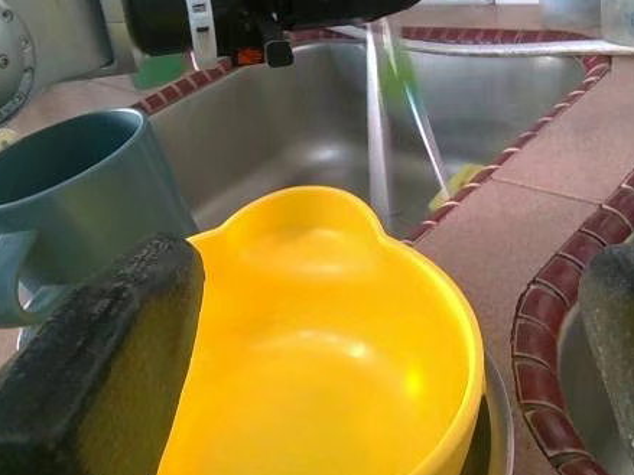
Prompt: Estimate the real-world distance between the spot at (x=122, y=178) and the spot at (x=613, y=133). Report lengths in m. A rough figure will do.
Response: approximately 0.26 m

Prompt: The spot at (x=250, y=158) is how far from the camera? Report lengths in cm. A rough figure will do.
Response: approximately 69 cm

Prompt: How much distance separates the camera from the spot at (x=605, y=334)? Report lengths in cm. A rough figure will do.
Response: approximately 9 cm

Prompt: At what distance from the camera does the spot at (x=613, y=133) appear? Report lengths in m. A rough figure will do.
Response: approximately 0.32 m

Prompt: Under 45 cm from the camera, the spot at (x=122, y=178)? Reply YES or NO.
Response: YES

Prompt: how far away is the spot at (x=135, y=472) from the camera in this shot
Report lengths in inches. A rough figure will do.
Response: approximately 3 in

